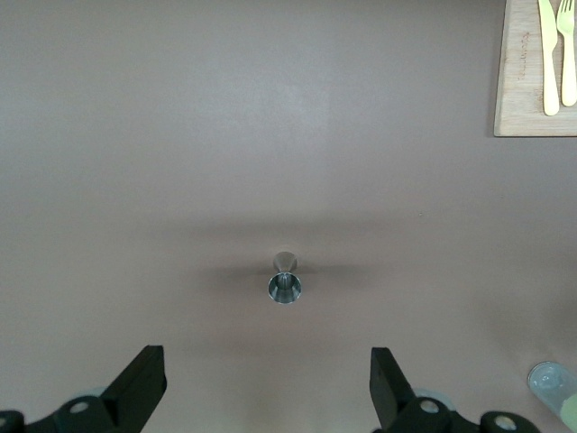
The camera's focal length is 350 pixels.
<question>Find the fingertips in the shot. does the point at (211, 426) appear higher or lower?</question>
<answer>Lower</answer>
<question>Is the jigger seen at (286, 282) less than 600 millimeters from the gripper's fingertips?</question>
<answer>Yes</answer>
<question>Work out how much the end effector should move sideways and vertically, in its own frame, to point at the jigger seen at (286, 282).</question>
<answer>2 millimeters to the right, 58 millimeters down</answer>
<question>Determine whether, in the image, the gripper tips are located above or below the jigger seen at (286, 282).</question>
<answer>Below</answer>
